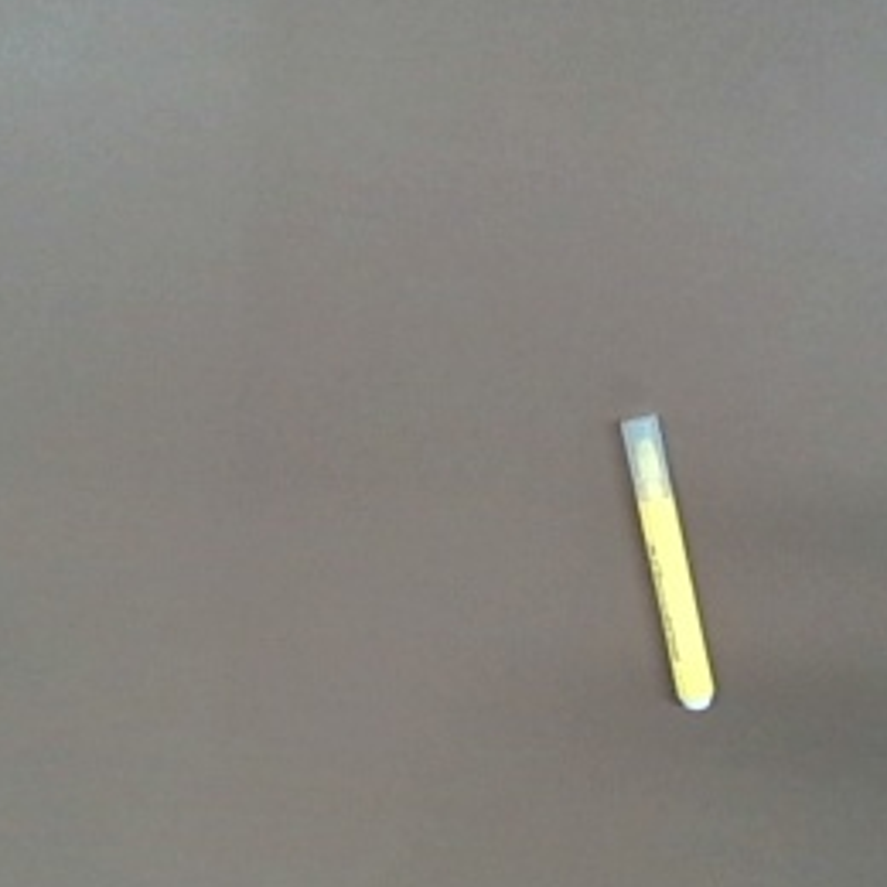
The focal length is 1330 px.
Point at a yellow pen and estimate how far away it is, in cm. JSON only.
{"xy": [643, 431], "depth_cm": 55.7}
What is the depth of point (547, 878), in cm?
59.8
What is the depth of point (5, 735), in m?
0.576
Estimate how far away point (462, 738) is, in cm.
58.3
